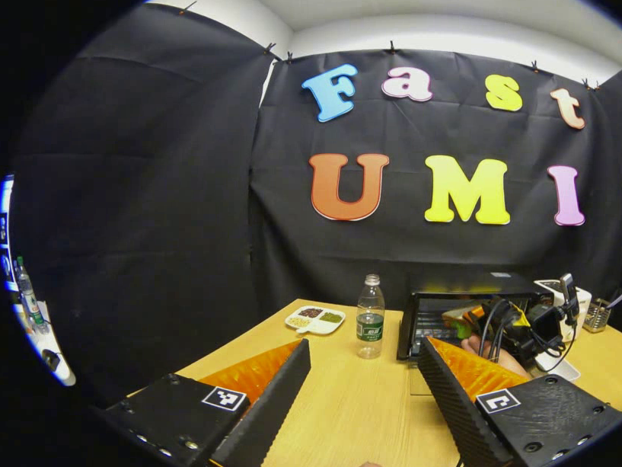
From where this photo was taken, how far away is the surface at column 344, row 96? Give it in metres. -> 0.917
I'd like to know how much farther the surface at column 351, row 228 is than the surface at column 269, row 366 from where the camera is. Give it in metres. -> 0.795
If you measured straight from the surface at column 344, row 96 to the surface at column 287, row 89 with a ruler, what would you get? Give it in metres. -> 0.286
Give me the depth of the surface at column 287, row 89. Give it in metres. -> 0.975
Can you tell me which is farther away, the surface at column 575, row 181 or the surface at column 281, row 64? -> surface at column 281, row 64
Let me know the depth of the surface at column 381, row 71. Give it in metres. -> 0.866
